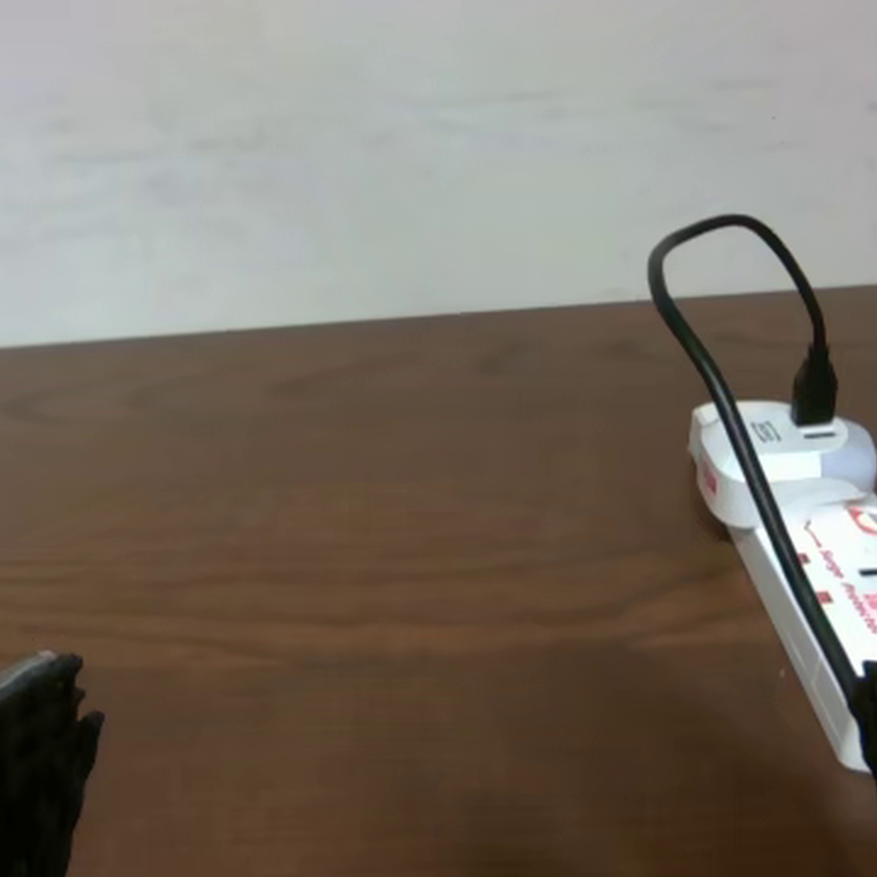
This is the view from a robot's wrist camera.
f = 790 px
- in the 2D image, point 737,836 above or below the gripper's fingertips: below
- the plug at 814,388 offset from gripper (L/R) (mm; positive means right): 149
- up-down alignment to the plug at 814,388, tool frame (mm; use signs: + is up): -48
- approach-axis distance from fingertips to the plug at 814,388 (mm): 237
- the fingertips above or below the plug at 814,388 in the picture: below
